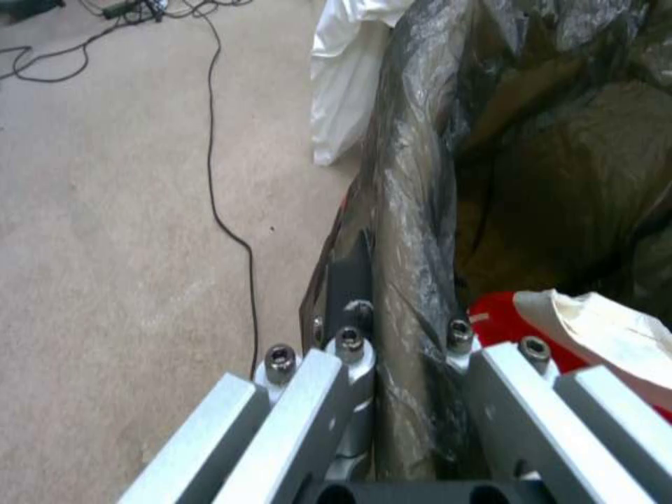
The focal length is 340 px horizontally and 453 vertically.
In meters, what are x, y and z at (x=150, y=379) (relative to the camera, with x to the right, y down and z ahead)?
(-0.313, 0.151, 0.562)

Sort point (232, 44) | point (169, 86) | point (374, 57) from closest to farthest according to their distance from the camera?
point (374, 57)
point (169, 86)
point (232, 44)

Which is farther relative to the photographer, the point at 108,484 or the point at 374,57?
the point at 374,57

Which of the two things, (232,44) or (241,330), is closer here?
(241,330)

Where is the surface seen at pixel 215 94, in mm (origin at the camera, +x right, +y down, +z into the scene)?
(-391, -391, 1080)

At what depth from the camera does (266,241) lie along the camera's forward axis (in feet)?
2.339

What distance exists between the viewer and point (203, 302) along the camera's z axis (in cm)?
64.0

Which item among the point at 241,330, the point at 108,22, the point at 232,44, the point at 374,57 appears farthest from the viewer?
the point at 108,22

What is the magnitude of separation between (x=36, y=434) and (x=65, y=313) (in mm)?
183

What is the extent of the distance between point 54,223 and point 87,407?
432mm

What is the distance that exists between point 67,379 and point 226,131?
0.585 m

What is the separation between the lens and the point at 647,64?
0.169m

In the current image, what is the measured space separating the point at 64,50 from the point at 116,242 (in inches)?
41.12

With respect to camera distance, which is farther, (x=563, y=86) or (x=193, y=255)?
(x=193, y=255)

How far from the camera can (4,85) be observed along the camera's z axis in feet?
3.946

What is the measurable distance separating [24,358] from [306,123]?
718 millimetres

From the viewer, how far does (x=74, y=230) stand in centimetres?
77.1

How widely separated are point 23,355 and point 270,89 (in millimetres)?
792

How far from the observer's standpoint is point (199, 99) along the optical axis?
1069 millimetres

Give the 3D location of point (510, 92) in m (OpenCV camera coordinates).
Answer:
(0.086, -0.062, 0.171)

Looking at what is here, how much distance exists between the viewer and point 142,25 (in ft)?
4.747

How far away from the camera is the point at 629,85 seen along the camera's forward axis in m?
0.179

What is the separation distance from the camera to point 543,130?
19.6cm
